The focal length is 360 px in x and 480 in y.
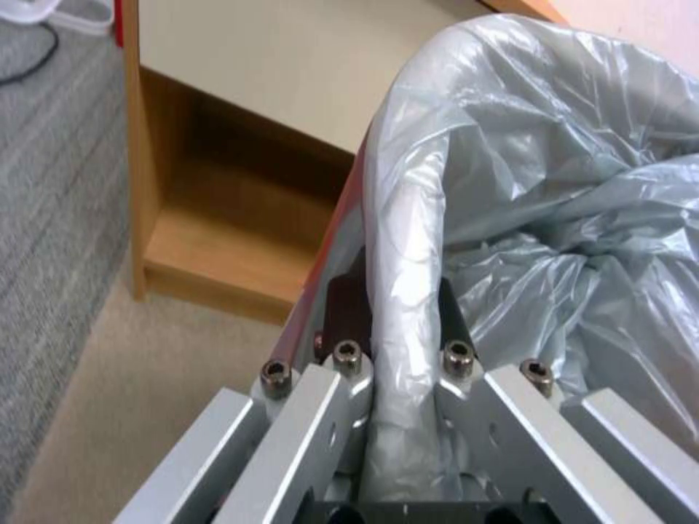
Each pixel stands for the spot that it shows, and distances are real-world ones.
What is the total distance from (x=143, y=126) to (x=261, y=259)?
0.216 m

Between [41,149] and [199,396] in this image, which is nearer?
[199,396]

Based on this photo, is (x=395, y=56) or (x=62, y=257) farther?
(x=62, y=257)

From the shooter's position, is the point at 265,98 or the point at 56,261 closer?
the point at 265,98

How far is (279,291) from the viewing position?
1.726 ft

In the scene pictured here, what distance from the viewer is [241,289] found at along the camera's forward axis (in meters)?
0.504

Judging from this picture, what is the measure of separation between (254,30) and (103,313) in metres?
0.364

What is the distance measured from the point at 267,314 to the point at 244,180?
0.615ft

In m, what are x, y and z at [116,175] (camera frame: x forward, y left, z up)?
(0.602, 0.397, 0.110)

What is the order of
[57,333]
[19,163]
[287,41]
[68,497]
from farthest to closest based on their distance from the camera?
1. [19,163]
2. [57,333]
3. [68,497]
4. [287,41]

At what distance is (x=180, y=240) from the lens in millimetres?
499

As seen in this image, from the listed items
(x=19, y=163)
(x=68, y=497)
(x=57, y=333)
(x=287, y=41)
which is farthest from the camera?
(x=19, y=163)

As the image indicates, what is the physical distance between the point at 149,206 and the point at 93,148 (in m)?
0.264

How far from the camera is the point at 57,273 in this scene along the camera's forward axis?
482mm

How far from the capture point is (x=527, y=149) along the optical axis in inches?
5.49

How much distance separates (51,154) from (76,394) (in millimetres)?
334

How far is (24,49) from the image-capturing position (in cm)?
66.4

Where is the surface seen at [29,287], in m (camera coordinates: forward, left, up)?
(0.459, 0.416, -0.026)

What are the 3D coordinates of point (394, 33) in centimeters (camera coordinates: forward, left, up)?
(31.2, -3.9, 15.1)

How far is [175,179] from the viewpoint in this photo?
55.0cm

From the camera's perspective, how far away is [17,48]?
2.165 ft

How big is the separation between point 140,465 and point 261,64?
0.356m

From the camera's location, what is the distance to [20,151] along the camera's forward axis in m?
0.553
